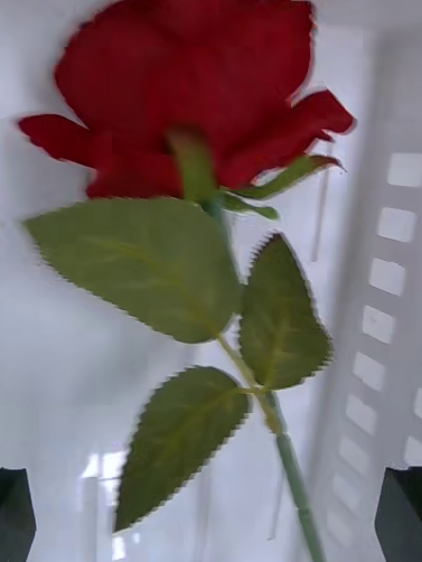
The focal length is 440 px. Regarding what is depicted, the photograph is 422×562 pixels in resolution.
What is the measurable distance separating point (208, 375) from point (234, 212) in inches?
2.81

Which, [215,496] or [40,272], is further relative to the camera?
[215,496]

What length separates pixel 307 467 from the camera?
264 mm

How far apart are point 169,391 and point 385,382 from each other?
4.77 inches

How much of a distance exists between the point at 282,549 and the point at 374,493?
79 mm

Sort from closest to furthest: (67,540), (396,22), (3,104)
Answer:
1. (3,104)
2. (396,22)
3. (67,540)

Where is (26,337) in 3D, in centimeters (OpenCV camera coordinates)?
(-7.7, 2.3, 18.1)

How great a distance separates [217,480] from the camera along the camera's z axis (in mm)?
242

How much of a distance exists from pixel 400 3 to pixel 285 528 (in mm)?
278

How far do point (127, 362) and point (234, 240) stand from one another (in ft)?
0.244

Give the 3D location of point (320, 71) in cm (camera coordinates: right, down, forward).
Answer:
(4.8, -9.3, 19.2)

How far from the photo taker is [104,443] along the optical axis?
0.688 feet

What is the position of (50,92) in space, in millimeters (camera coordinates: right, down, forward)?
(-59, -69, 156)

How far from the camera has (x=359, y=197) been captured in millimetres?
221

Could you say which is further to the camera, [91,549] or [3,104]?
[91,549]

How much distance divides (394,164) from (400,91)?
33 millimetres

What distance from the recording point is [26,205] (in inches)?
6.52

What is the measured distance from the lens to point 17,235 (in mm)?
168

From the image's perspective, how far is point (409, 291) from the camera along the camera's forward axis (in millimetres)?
212

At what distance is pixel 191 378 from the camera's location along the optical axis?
0.557ft

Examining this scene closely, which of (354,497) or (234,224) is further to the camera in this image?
(354,497)

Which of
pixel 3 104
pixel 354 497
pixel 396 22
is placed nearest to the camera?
pixel 3 104

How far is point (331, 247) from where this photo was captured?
8.84 inches
